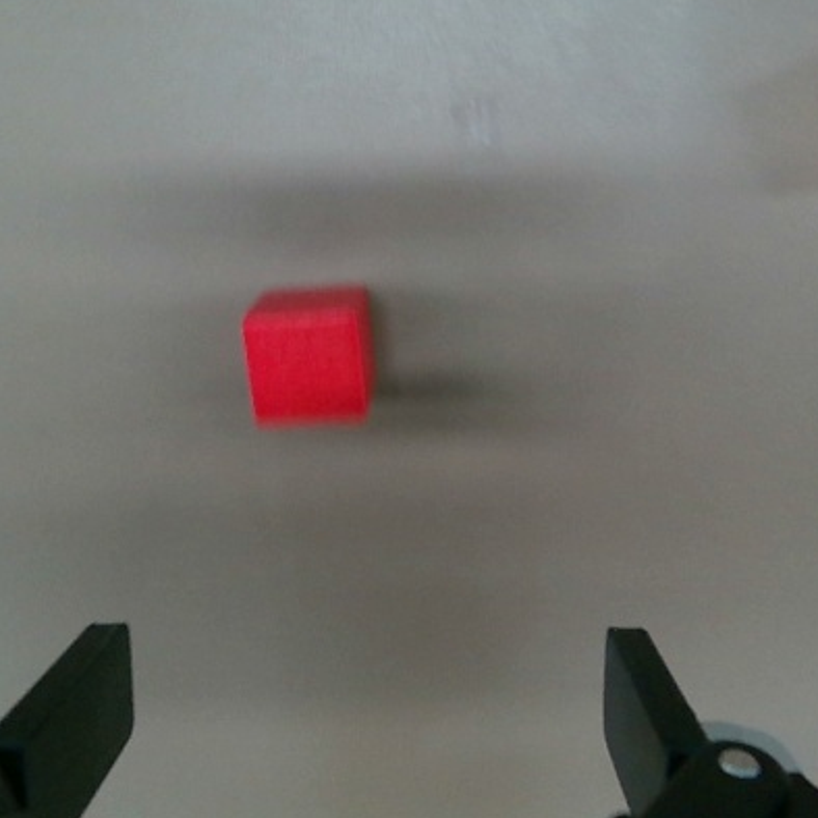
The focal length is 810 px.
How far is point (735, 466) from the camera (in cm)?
40.3
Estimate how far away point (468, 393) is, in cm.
39.4
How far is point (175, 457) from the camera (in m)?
0.41
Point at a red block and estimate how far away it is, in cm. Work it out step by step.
Location: (306, 337)
Edge pixels: (247, 360), (369, 352)
Apparent size = √((369 − 247)² + (360 − 352)²) = 122 px
True size ≈ 5.1 cm
Distance from the camera = focal length × true size ÷ apparent size = 810 × 5.1 ÷ 122 = 33.9 cm
